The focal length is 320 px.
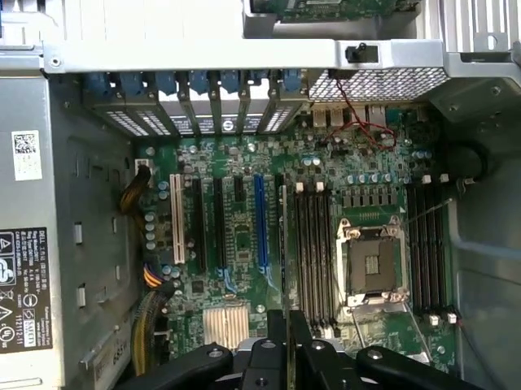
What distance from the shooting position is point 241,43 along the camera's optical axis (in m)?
0.175

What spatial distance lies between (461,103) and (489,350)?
9.28 inches

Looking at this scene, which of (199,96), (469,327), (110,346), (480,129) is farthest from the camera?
(469,327)

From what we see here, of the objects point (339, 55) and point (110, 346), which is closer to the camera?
point (339, 55)

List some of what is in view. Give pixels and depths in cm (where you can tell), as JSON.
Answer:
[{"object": "socket", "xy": [374, 260], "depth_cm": 33.9}, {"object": "ram", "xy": [283, 244]}]

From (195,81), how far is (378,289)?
27.6cm

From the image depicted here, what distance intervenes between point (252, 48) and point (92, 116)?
123 mm

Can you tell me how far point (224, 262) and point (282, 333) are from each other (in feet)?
0.639

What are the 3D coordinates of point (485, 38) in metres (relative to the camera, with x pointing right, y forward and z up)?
(0.270, 0.379, 0.192)

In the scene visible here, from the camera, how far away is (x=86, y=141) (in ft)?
0.689

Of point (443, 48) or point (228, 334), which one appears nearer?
point (443, 48)

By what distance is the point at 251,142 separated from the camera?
1.076ft

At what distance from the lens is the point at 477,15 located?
1.240 ft

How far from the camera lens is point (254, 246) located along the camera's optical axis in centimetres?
32.7

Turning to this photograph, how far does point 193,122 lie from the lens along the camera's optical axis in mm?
269

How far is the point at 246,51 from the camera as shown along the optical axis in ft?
0.574

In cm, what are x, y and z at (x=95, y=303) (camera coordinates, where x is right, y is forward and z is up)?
(-11.0, 21.2, -7.0)

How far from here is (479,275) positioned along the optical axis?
31.1cm
